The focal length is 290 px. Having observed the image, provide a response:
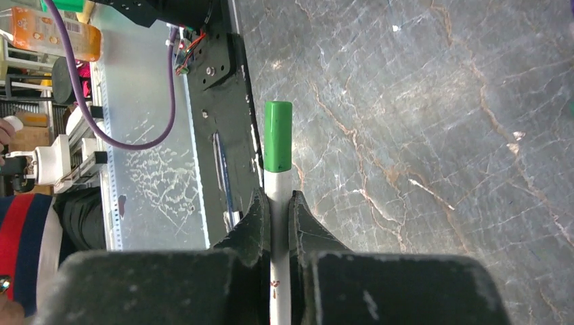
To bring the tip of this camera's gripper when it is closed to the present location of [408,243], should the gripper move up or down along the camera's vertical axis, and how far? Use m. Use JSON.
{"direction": "down", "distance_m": 0.040}

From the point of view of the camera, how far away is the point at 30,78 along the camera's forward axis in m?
2.924

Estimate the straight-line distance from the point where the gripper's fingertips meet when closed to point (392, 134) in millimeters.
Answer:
109

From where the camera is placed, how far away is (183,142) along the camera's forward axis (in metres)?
0.419

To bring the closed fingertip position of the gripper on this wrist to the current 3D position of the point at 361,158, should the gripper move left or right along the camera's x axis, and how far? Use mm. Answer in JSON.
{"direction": "right", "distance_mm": 62}

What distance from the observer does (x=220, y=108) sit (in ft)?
1.161

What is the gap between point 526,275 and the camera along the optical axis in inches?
6.41

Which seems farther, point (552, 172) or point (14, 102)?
point (14, 102)

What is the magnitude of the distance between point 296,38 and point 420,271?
27.3 centimetres

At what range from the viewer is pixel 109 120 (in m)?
0.649

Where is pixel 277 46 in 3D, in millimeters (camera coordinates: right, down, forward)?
(-8, -116, 290)

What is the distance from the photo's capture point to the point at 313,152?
263 millimetres

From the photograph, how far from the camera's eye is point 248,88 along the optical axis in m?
0.324

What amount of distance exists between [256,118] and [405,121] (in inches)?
6.49

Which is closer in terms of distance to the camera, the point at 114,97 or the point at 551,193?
the point at 551,193

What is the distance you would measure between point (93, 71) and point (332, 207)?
743 mm

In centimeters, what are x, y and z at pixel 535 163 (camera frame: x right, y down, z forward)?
(13.7, 0.0, 15.9)

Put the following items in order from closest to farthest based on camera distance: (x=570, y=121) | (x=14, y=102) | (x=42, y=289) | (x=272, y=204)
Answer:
(x=272, y=204) < (x=570, y=121) < (x=42, y=289) < (x=14, y=102)

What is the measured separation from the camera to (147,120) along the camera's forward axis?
20.03 inches

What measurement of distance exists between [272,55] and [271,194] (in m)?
0.207

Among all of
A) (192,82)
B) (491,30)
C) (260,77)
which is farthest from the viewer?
(192,82)

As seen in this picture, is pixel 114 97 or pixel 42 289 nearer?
pixel 114 97

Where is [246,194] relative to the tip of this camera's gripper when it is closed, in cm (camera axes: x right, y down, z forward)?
(-4.3, 1.8, 18.1)

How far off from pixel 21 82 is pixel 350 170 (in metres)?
3.807

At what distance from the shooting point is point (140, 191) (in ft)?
1.756

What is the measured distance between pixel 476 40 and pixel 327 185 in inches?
5.70

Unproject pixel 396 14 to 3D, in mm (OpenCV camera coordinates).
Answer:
(79, -107, 208)
